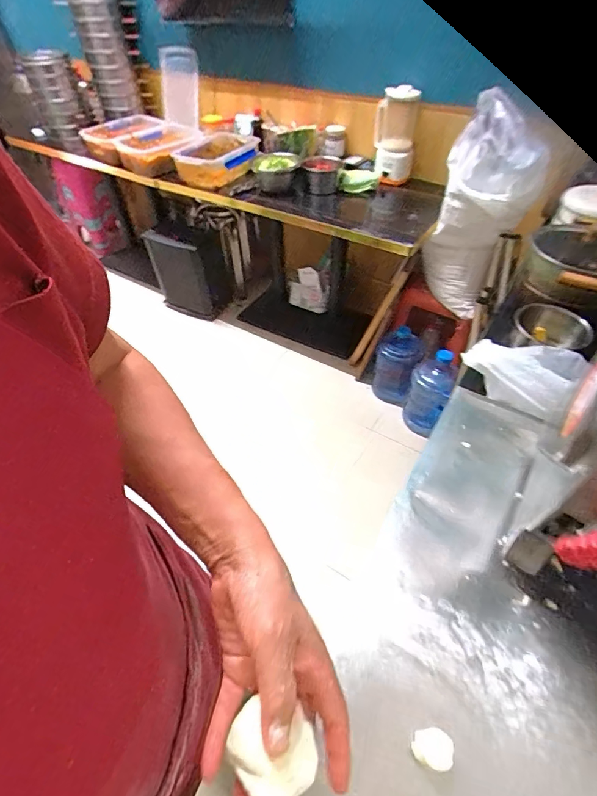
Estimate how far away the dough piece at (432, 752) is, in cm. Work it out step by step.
Opposite edges: (435, 727), (435, 771)
Actual size: about 4.8 cm
Size in the image = 771 - 727 = 44 px
Focal length: about 400 px
Distance = focal length * actual size / size in the image = 400 * 4.8 / 44 = 43.6 cm
